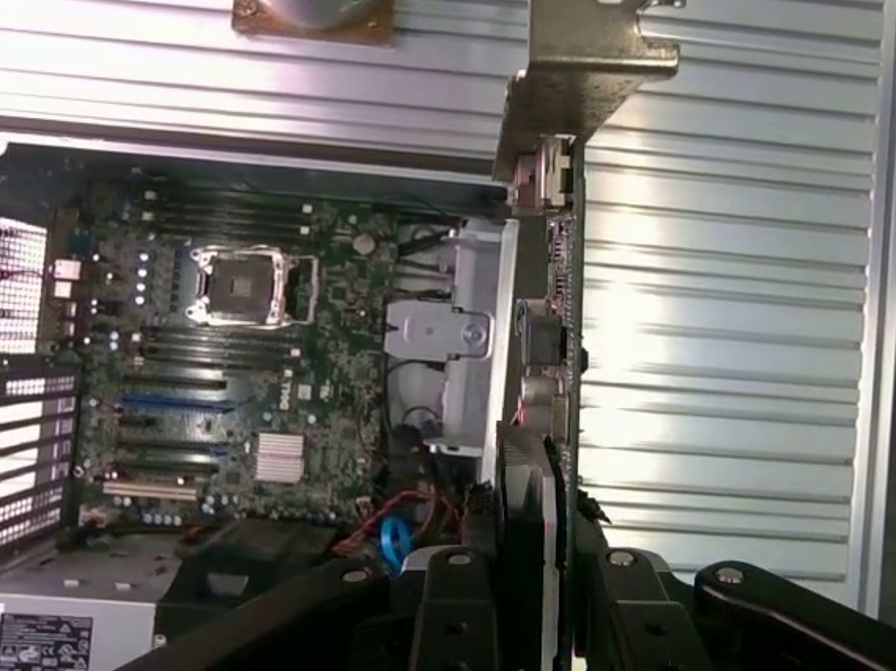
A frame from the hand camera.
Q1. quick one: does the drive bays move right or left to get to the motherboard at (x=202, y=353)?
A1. Left.

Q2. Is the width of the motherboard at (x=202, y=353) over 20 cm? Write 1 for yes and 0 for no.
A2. 1

